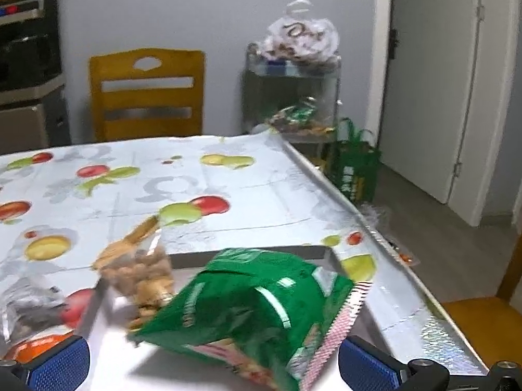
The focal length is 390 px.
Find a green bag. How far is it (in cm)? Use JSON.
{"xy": [254, 311], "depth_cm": 20.9}
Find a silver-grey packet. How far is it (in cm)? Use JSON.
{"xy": [20, 309], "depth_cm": 28.3}
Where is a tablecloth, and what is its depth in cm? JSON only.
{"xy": [103, 192], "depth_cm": 54.0}
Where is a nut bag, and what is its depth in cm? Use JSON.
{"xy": [142, 277], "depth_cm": 28.6}
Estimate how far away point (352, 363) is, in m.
0.118
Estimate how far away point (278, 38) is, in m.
1.228
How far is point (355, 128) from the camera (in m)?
1.646
